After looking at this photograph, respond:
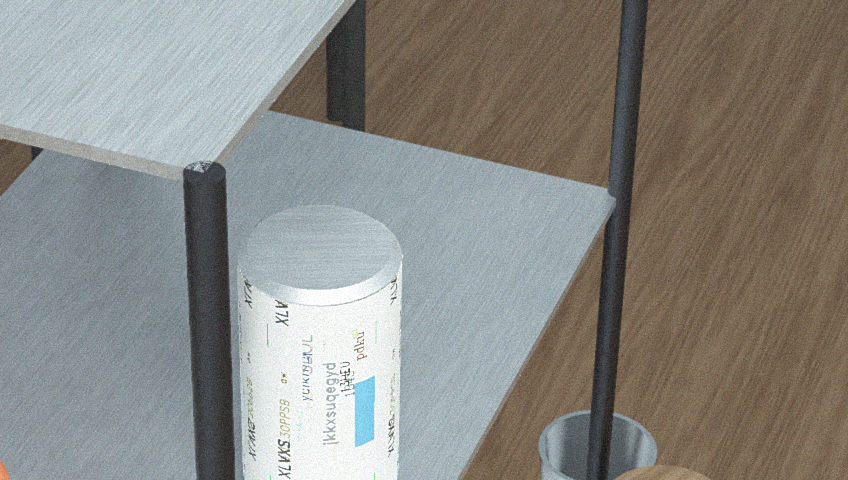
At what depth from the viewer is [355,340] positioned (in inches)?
38.95

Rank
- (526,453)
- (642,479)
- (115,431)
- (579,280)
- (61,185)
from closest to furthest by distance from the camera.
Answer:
1. (115,431)
2. (61,185)
3. (642,479)
4. (526,453)
5. (579,280)

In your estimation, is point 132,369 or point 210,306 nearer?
point 210,306

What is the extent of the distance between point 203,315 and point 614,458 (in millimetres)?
745

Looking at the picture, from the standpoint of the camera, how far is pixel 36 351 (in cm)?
113.6

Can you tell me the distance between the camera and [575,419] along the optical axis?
144.2 centimetres

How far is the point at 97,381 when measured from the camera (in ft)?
3.672

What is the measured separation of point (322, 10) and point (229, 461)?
0.473 feet

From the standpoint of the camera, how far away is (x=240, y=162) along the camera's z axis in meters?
1.262

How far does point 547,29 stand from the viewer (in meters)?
3.716

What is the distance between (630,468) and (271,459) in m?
0.459

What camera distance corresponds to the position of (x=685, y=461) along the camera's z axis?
9.622 feet

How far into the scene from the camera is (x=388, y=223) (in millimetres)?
1222

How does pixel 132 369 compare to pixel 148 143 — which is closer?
pixel 148 143

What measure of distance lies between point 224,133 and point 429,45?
295.3cm

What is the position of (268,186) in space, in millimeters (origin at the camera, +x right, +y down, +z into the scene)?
(-77, -27, 1245)

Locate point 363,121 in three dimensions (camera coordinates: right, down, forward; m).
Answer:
(-0.074, -0.145, 3.058)
